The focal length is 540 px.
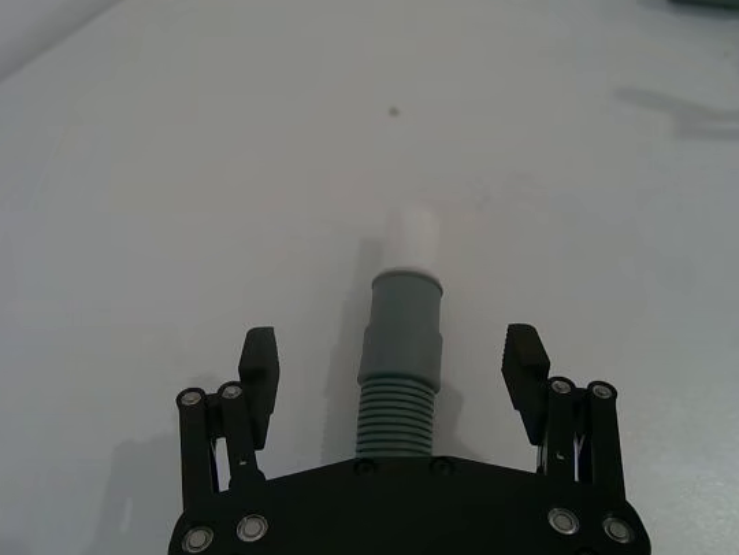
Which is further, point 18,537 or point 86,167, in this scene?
point 86,167

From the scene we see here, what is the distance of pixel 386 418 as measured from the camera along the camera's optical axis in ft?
0.51

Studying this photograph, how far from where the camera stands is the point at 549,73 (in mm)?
277

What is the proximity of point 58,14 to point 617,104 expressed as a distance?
30.5cm

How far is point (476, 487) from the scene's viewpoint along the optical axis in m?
0.11

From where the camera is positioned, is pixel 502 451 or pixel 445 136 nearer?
pixel 502 451

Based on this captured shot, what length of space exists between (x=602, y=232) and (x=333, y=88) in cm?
15.0

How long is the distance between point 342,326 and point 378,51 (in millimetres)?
165

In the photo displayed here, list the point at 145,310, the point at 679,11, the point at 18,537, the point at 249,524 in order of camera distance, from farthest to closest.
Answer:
the point at 679,11 > the point at 145,310 > the point at 18,537 > the point at 249,524

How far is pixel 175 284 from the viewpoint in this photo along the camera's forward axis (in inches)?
8.55

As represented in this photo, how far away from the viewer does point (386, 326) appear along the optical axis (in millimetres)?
169

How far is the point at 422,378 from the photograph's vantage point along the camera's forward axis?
162 millimetres

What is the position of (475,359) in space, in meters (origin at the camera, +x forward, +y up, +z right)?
(0.197, -0.030, 0.039)

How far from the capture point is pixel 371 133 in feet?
0.85

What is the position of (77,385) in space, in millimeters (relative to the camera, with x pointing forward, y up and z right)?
(196, -39, -107)

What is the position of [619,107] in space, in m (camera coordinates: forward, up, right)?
(0.261, 0.083, 0.122)

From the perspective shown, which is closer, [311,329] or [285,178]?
[311,329]

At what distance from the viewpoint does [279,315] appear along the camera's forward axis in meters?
0.21

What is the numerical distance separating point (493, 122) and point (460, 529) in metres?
0.21

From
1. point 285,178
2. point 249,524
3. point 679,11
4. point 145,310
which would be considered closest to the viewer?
point 249,524

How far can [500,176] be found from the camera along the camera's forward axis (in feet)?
0.80

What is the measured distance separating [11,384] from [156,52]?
0.623ft

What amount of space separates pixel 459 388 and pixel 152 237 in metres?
0.14
